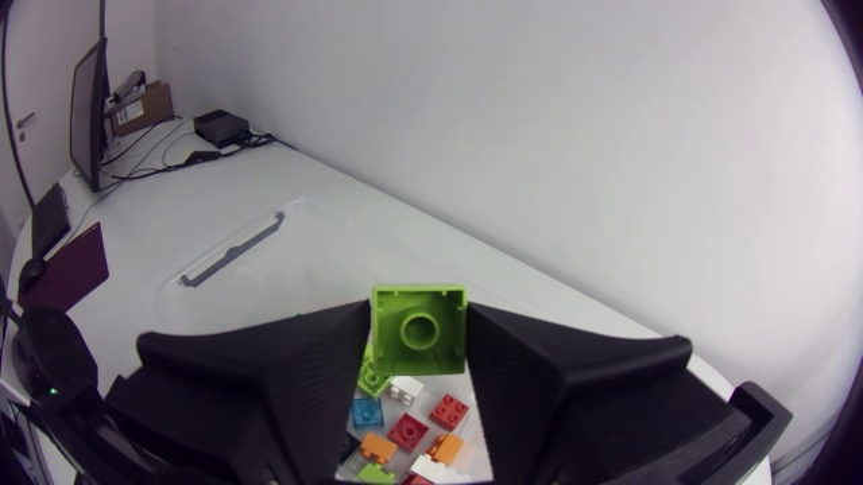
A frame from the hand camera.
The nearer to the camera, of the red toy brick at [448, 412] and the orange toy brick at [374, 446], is the orange toy brick.
